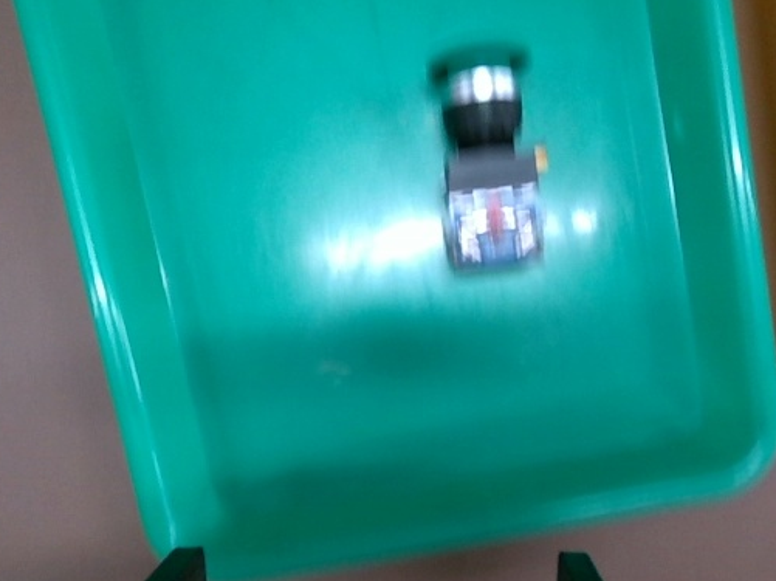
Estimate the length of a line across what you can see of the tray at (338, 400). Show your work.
Real span ≈ 25.1 cm
Edge pixels: (87, 284), (753, 197)
Apparent span = √((753 - 87)² + (284 - 197)²) = 672 px
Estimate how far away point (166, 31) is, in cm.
23.9
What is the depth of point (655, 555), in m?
0.259
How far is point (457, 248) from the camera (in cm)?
23.1
